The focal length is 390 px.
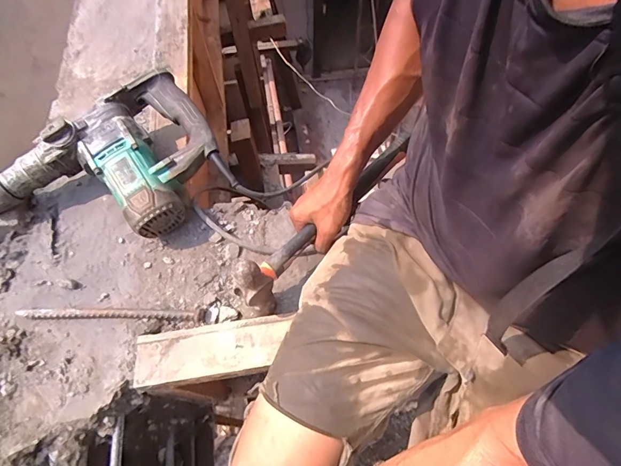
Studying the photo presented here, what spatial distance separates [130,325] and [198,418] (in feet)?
1.159

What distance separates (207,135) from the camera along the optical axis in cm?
60.0

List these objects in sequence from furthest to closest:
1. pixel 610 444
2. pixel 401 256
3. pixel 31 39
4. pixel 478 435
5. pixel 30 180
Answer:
pixel 31 39 > pixel 30 180 > pixel 401 256 > pixel 478 435 > pixel 610 444

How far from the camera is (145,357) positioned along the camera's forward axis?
0.523m

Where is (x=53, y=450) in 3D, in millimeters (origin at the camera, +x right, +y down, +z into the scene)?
(-330, 279, 496)

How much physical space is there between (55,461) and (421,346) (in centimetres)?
48.0

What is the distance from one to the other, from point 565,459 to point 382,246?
0.276 metres

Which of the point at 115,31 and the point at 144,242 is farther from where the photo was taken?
the point at 115,31

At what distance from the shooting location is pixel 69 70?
79.2cm

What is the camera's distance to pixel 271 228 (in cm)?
62.6

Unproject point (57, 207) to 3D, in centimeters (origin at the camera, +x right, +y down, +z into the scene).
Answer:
(-42.5, -4.3, 65.1)

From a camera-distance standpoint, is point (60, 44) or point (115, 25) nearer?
point (115, 25)

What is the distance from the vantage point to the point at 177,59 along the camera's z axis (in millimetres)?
789

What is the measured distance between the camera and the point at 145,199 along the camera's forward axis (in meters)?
0.547

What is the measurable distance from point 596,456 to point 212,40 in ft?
4.580

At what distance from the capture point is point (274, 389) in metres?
0.425

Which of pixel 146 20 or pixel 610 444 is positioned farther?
pixel 146 20

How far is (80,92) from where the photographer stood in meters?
0.777

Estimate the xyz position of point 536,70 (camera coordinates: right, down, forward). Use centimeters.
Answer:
(12.0, -8.7, 20.6)

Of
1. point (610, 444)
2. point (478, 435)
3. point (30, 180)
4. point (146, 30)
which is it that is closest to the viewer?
point (610, 444)

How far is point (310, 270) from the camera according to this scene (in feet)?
1.938

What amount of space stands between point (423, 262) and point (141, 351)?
0.392 metres

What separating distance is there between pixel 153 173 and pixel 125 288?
0.177m
